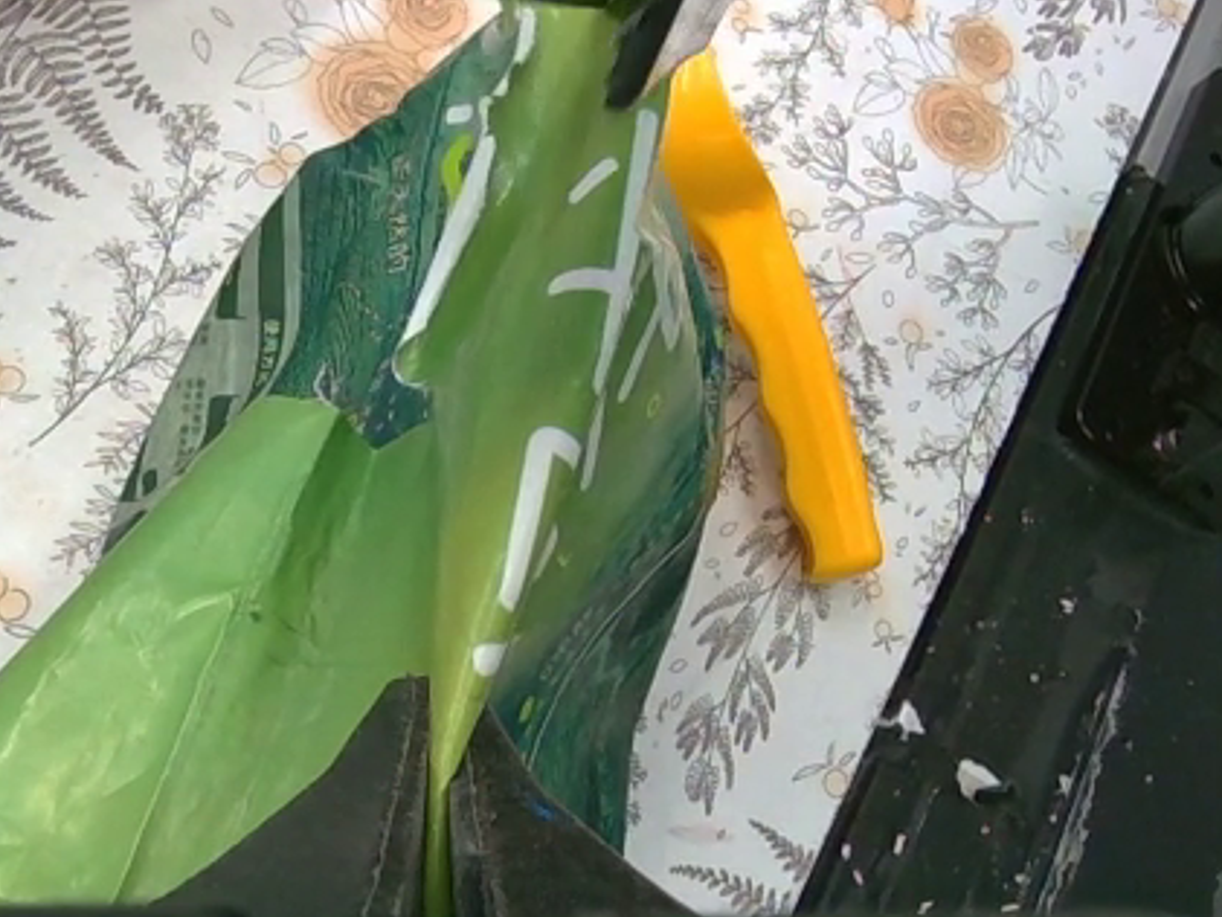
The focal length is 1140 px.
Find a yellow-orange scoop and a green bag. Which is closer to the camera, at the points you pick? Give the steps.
Yellow-orange scoop: at (715, 172), depth ≈ 32.8 cm
Green bag: at (367, 419), depth ≈ 18.2 cm
Compare the depths: 18.2 < 32.8
Answer: green bag
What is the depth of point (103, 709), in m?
0.156
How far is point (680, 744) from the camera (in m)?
0.325
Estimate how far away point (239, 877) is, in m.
0.083
